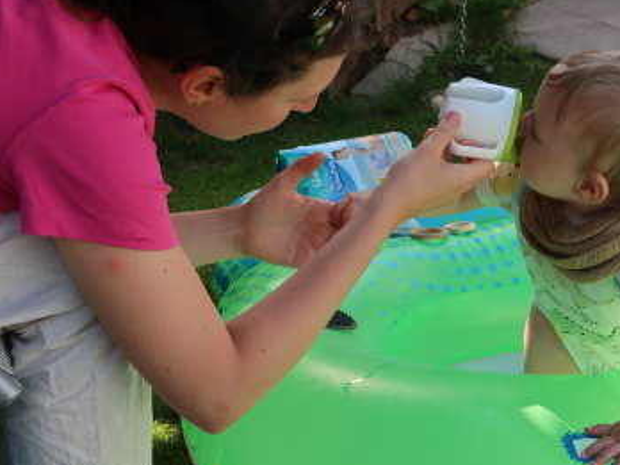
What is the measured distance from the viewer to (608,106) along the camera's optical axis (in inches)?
77.7

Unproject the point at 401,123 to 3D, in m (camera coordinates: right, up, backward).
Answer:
(0.29, 0.34, -4.23)

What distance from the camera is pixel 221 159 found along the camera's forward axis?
4.01 m

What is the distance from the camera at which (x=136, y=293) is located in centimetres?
147

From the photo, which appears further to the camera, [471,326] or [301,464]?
[471,326]

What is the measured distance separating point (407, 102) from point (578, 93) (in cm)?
238

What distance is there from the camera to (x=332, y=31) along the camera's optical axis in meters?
1.54

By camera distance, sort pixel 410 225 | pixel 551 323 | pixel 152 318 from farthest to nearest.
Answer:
pixel 410 225
pixel 551 323
pixel 152 318

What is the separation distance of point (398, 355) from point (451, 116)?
85 cm

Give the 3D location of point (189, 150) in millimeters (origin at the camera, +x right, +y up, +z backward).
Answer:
(-365, 249, -4072)

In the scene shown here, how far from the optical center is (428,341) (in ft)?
8.83

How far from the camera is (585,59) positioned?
2039 mm

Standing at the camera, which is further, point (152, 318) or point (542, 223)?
point (542, 223)

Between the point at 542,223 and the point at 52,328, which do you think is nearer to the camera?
the point at 52,328

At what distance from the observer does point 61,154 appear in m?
1.41

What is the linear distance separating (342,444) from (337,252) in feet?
1.42

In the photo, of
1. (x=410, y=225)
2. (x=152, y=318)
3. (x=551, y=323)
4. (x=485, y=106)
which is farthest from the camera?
(x=410, y=225)

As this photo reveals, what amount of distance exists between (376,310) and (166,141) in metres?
1.69

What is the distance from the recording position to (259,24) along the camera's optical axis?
146 cm

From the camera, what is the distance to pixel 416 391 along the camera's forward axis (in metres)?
1.99

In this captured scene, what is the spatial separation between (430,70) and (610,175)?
2.49 m

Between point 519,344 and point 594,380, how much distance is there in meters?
0.76

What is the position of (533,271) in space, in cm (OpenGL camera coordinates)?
(39, -7, -234)
